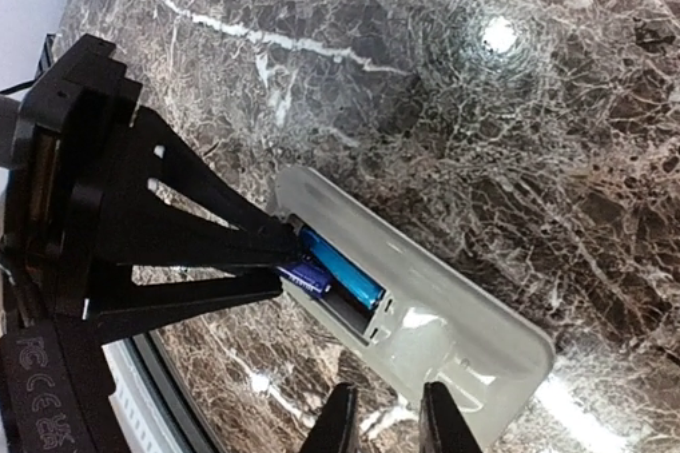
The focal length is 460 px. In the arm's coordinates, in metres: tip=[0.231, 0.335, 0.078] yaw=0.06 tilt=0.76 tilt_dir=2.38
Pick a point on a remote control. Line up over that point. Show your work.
Remote control: pixel (442, 333)
Where the gripper would land: (391, 401)
Offset right in the picture ≈ -0.013 m (measured in the arm's xy plane; from this camera angle, the point appears right of the landing spot)
Offset up in the picture ≈ 0.002 m
Picture right, in the arm's axes = (cos(yaw), sin(yaw)) = (cos(0.06), sin(0.06)) = (0.998, 0.060)
Picture up, in the arm's axes = (-sin(yaw), cos(yaw)) = (-0.060, 0.998)
Move = offset right · picture right + offset up · picture up = -0.013 · (0.998, 0.060) + 0.002 · (-0.060, 0.998) = (-0.013, 0.001) m
Goal = tip + move = (0.231, 0.335) + (-0.013, 0.001) = (0.218, 0.336) m
Length of the move = √((-0.013)² + 0.001²) = 0.013 m
Lined up before the move (within 0.02 m)? 0.013 < 0.02, so yes
